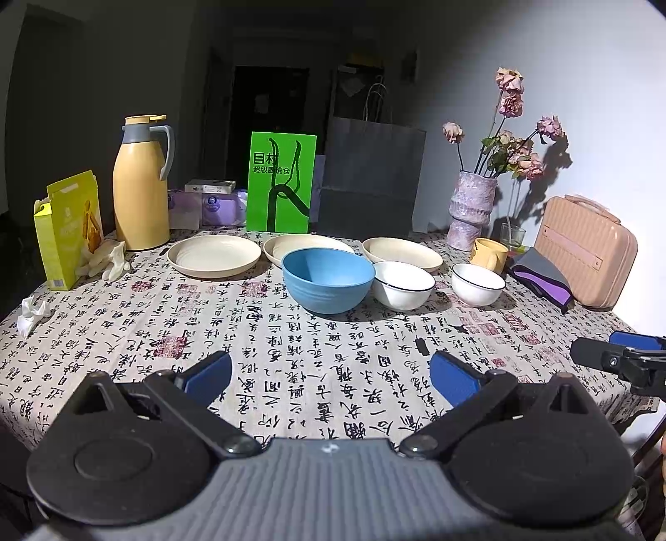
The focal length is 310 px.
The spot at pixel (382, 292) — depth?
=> 50.9 cm
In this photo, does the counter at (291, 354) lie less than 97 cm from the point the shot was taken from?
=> yep
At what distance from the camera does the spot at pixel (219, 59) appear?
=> 322.2 cm
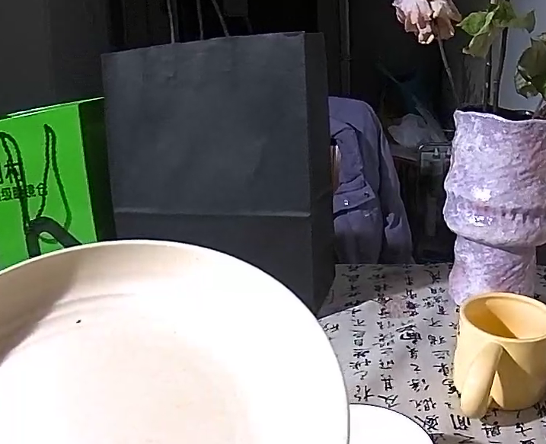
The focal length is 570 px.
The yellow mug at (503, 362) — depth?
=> 45.8 cm
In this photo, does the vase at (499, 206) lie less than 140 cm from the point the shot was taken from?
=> yep
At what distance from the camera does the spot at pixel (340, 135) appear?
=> 133.5 cm
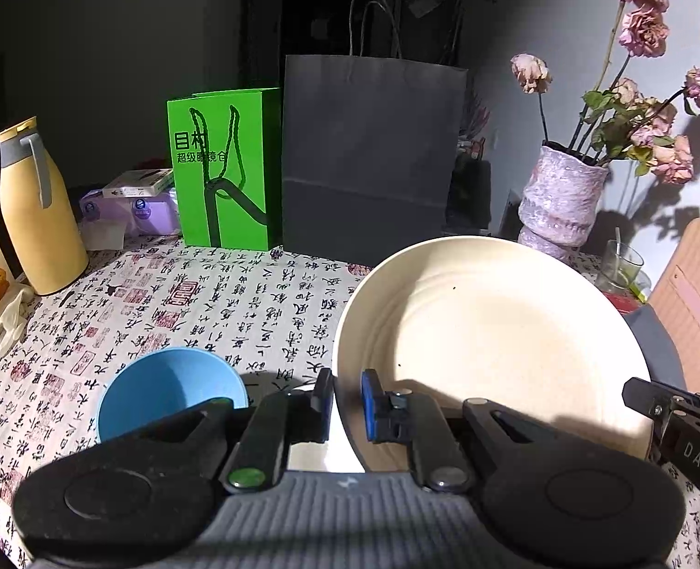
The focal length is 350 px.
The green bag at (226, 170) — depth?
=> 52.1 cm
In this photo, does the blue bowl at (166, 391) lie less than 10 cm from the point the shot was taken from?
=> nope
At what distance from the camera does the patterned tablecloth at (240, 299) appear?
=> 49.7 cm
